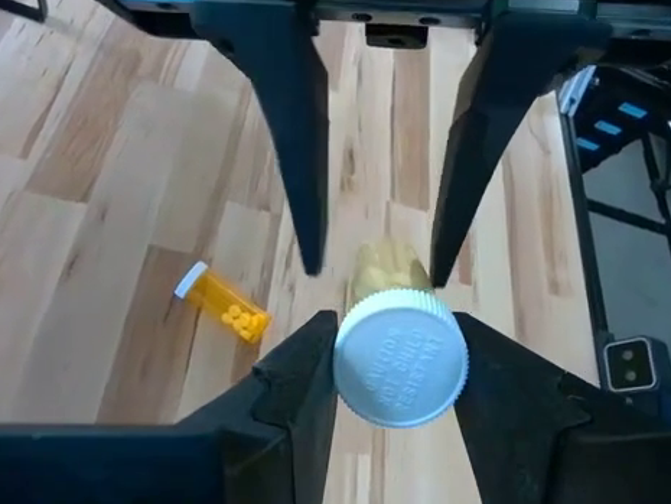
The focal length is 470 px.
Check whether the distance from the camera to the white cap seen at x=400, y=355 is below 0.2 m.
Yes
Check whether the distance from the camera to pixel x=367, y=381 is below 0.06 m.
No
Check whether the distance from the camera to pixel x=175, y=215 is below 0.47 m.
Yes
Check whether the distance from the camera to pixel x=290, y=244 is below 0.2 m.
No
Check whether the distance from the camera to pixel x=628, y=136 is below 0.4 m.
No
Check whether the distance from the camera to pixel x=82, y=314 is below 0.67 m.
Yes
